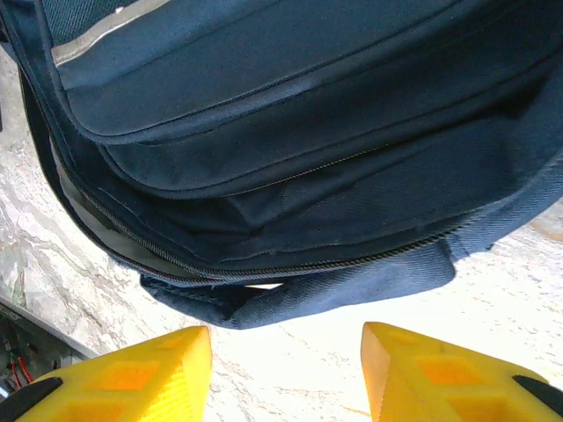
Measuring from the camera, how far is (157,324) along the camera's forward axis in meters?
0.266

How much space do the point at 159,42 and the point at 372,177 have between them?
0.359ft

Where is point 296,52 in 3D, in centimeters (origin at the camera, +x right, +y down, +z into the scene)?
(0.5, -6.0, 13.0)

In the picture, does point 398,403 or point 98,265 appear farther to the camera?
point 98,265

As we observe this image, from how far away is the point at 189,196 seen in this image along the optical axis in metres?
0.169

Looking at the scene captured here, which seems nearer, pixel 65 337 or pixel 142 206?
pixel 142 206

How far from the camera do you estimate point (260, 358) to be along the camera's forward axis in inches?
8.89

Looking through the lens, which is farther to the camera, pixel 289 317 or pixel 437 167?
pixel 289 317

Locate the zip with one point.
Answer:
[387,249]

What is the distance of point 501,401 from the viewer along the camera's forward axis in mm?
58

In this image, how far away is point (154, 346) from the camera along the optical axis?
0.078m

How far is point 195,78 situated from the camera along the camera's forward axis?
0.480 ft

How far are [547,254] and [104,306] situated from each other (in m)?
0.312

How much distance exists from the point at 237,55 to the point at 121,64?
6.1 cm

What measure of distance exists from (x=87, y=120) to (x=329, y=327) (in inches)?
6.80

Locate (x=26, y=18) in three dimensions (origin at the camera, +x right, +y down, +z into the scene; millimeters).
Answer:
(-147, -111, 196)

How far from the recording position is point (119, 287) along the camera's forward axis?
0.281 m

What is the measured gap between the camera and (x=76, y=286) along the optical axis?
308 millimetres
